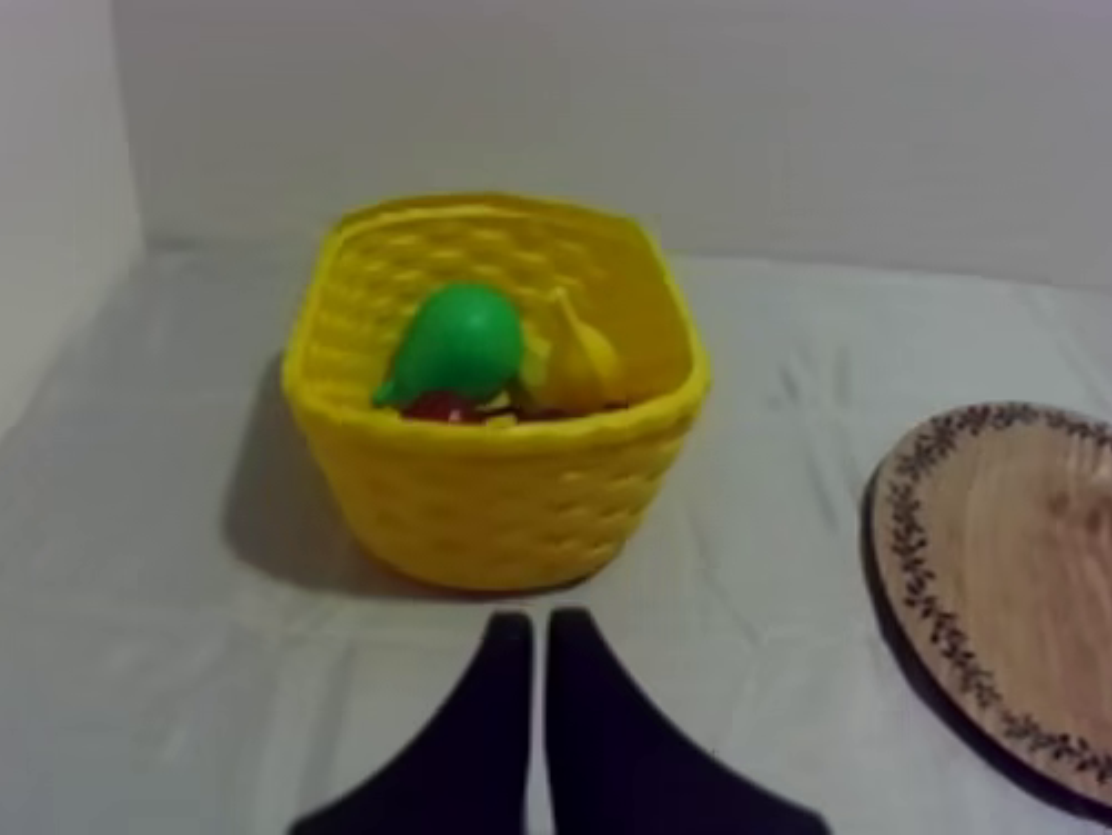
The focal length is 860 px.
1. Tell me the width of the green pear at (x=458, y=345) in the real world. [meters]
My estimate is 0.07 meters.
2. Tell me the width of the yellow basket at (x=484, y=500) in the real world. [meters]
My estimate is 0.19 meters.
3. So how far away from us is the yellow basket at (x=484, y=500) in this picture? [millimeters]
It's about 348 millimeters away.
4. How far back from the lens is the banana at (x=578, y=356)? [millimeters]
Its depth is about 473 millimeters.
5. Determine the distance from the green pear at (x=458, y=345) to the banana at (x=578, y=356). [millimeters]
Straight line: 66 millimeters.
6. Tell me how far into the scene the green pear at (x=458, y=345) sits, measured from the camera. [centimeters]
Its depth is about 47 centimeters.
